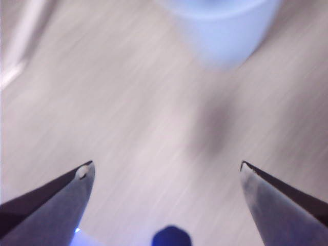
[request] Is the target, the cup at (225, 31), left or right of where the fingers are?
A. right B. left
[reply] A.
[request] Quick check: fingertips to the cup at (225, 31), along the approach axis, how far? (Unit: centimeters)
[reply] 2.0 cm
